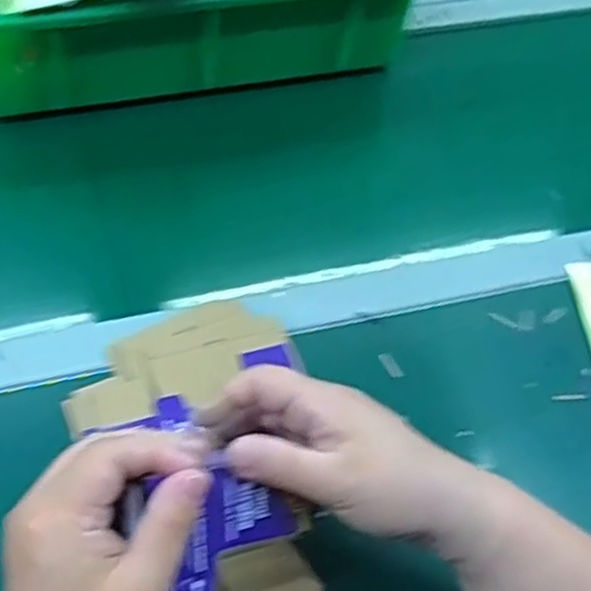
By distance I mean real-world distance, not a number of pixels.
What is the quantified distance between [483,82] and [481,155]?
13.9cm

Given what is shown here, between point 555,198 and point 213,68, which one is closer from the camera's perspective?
point 213,68

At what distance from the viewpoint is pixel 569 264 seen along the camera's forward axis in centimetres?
60.1

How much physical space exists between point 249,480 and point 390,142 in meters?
0.598

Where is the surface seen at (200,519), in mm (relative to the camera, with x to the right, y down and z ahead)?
(-41, 98, 317)

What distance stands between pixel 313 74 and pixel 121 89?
18.8cm

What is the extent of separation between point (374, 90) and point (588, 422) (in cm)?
41.1

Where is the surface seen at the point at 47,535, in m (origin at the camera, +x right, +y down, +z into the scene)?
(-0.096, 0.093, 0.275)

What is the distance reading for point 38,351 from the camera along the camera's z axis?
480 millimetres

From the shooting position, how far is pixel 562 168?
151.4 centimetres

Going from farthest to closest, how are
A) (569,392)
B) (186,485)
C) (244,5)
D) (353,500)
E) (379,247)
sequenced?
(379,247)
(244,5)
(569,392)
(353,500)
(186,485)

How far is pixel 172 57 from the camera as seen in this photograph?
2.167ft

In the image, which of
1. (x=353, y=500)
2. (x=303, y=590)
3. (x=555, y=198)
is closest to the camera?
(x=353, y=500)

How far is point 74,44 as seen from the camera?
24.08 inches

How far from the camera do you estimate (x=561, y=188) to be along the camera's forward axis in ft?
5.041

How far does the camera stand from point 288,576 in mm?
394

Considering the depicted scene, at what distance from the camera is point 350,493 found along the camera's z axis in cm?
33.5

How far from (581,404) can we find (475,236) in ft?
3.893

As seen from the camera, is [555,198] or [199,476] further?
[555,198]

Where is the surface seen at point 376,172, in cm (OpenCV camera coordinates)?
(8.6, -13.4, 88.2)

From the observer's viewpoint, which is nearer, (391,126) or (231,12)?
(231,12)

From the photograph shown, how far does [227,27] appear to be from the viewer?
2.147 feet

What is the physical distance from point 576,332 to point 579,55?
98.6 centimetres
